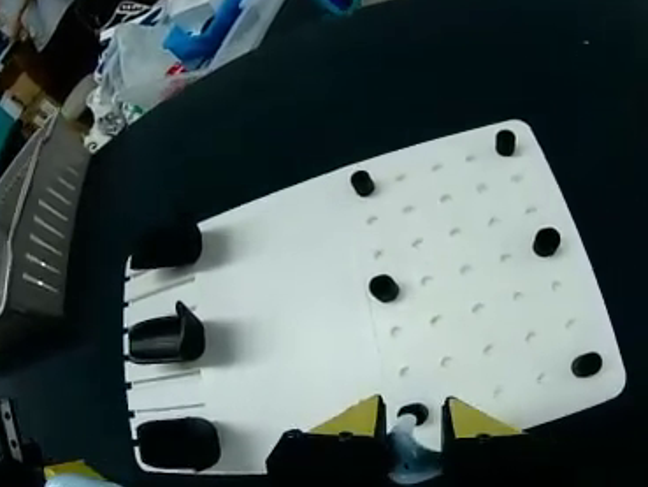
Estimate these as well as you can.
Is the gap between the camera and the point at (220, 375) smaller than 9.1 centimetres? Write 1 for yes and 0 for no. 0
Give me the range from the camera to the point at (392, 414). Maybe 15.7 centimetres.
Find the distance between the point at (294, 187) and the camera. The point at (294, 187) sits about 22.4 centimetres away.
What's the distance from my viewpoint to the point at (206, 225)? About 24.4 centimetres from the camera.
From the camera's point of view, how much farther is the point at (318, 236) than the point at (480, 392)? The point at (318, 236) sits 6.1 centimetres further back.
